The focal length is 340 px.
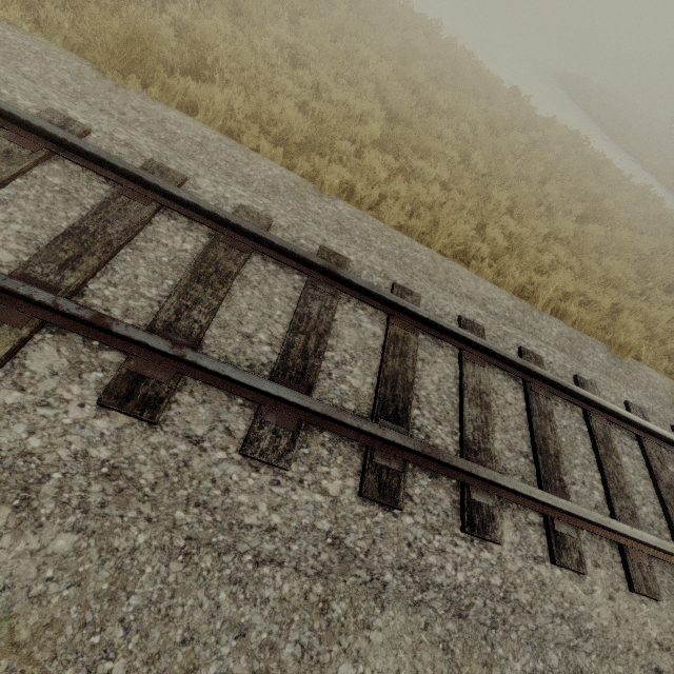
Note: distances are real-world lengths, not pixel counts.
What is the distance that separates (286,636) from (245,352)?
6.53ft

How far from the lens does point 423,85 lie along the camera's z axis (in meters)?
10.5

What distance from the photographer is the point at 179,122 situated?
4.37 m

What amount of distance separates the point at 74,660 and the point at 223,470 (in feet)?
3.71

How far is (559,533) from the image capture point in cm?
320

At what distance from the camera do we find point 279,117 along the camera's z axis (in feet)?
18.0

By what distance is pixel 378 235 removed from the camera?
4.88 metres

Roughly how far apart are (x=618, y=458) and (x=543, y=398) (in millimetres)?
1176

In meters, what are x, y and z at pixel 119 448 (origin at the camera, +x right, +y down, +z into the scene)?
(-1.42, 0.72, 2.20)

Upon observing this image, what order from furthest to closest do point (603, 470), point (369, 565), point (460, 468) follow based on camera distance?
point (603, 470), point (460, 468), point (369, 565)

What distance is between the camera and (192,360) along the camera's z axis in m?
2.43

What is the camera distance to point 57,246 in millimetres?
2641

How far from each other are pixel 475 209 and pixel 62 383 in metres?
7.65

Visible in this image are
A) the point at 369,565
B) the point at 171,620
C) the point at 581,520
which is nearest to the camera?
the point at 171,620

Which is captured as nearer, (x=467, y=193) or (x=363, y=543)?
(x=363, y=543)

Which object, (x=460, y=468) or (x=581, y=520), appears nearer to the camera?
(x=460, y=468)

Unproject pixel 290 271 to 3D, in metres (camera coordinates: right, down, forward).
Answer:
(-0.50, -0.70, 3.59)

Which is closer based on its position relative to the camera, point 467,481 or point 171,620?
point 171,620

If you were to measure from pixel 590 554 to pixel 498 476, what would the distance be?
4.50 ft

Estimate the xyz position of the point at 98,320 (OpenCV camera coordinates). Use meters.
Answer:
(-1.64, -0.11, 2.31)

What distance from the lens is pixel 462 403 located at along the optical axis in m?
3.56
